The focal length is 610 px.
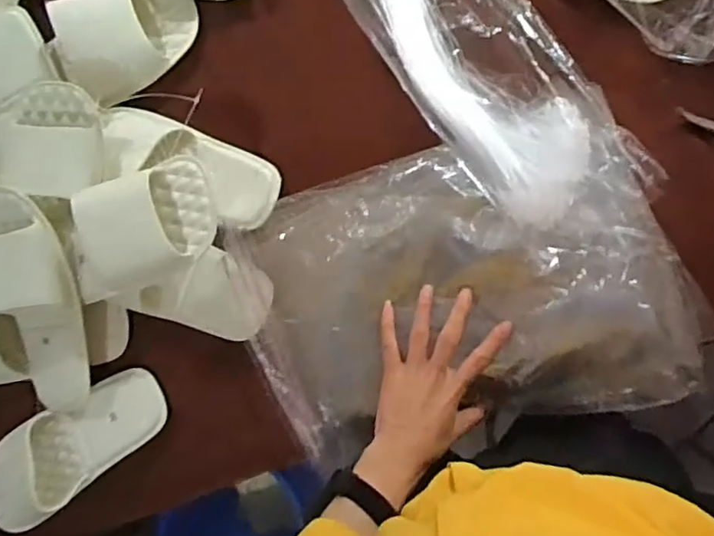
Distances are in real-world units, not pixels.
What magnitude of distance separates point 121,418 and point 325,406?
8.36 inches

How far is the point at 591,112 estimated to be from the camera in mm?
544

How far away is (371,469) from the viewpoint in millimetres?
541

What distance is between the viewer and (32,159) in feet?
1.940

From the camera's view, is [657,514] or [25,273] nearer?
[657,514]

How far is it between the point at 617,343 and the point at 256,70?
455 millimetres

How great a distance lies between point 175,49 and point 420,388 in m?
0.438

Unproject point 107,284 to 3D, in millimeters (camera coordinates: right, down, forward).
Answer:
(-247, 17, 600)

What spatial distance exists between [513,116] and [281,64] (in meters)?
0.258

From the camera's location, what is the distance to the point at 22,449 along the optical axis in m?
0.609

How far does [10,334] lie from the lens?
62.8cm

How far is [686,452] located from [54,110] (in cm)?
112.0

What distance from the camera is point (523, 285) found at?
570 millimetres

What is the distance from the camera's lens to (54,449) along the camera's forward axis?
633 mm

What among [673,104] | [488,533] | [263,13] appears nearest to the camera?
[488,533]

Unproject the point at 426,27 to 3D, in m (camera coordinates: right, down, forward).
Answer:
(0.069, -0.238, 0.595)

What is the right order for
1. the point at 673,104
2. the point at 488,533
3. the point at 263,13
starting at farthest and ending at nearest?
the point at 263,13, the point at 673,104, the point at 488,533

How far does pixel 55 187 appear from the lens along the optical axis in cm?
59.1

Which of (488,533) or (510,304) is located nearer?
(488,533)

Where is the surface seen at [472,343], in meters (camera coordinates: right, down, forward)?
(0.112, 0.072, 0.593)

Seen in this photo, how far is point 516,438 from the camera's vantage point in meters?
0.672

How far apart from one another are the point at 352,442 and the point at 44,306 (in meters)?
0.332

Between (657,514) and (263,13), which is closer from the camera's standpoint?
(657,514)
